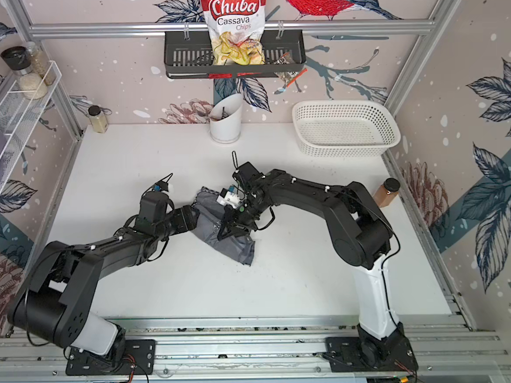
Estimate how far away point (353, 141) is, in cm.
117.9
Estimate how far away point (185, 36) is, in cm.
93.4
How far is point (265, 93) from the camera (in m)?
1.189
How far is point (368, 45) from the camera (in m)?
1.042
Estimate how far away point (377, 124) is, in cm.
121.5
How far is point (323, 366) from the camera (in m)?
0.735
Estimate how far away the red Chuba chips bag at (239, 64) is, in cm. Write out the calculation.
Opposite edges: (214, 64), (264, 63)
True size ~ 14.1 cm
Apparent size = sqrt((264 - 214)**2 + (64 - 63)**2) = 50 px
Focal length ~ 320 px
Distance = focal length * true size / apparent size = 320 * 14.1 / 50 = 90.2 cm
